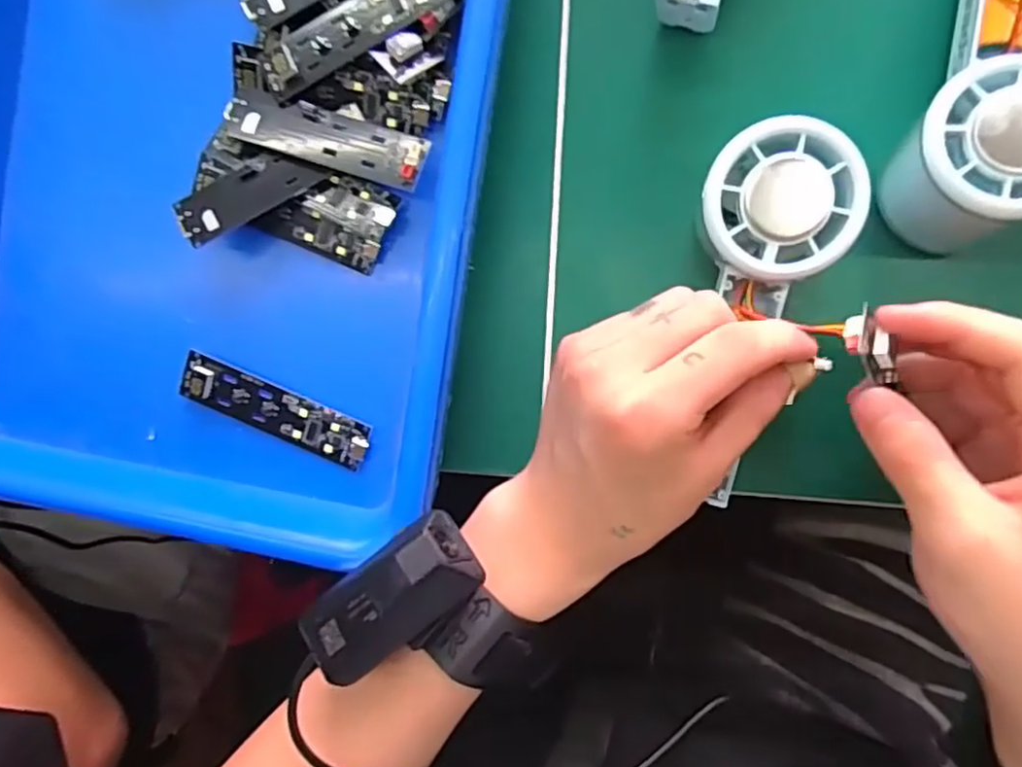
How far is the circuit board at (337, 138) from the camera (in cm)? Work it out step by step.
Edge pixels: (225, 107), (423, 167)
True size ≈ 8.9 cm
Size in pixels = sqrt((423 - 225)^2 + (167 - 107)^2) = 207 px
Focal length ≈ 660 px
Distance from the camera = focal length * true size / size in pixels = 660 * 8.9 / 207 = 28.4 cm
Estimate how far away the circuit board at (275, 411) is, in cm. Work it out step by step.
Edge pixels: (183, 371), (368, 451)
True size ≈ 9.1 cm
Size in pixels = sqrt((368 - 183)^2 + (451 - 371)^2) = 202 px
Distance from the camera = focal length * true size / size in pixels = 660 * 9.1 / 202 = 29.7 cm
